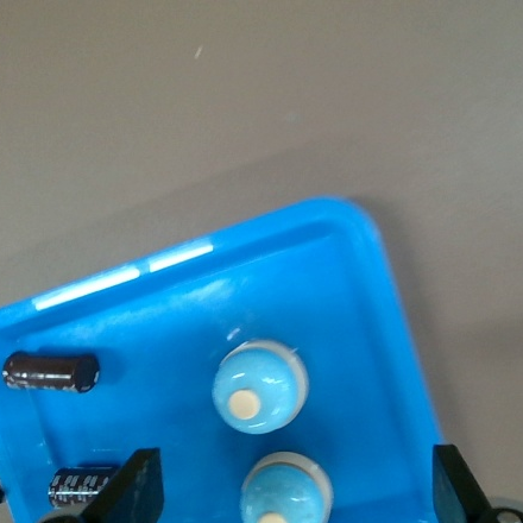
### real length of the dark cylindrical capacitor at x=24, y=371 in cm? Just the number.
7.0

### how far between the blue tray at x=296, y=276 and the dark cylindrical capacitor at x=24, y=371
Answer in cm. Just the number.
21.5

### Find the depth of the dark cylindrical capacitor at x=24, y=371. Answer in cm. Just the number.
33.7

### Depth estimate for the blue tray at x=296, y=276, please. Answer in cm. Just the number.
32.2

